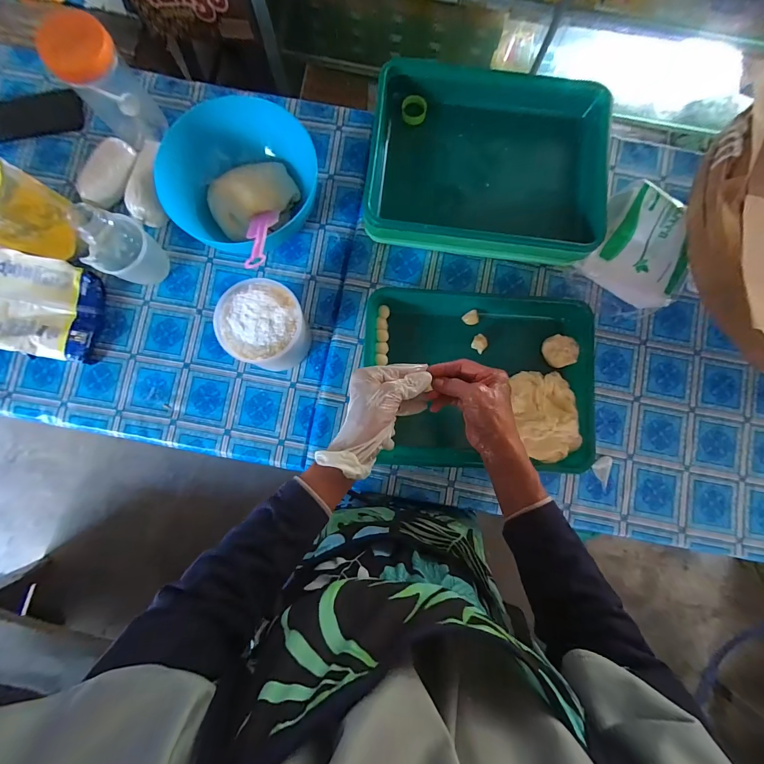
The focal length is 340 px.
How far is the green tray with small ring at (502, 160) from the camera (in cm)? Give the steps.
Edge pixels: (369, 148), (607, 179)
Physical size ≈ 37.9 cm
Apparent size = √((607 − 369)² + (179 − 148)²) = 240 px
Distance = focal length × physical size / apparent size = 340 × 37.9 / 240 = 53.7 cm
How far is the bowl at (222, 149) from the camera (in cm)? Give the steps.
Edge pixels: (153, 174), (318, 174)
Physical size ≈ 27.6 cm
Apparent size = 318 − 153 = 165 px
Distance = focal length × physical size / apparent size = 340 × 27.6 / 165 = 56.9 cm
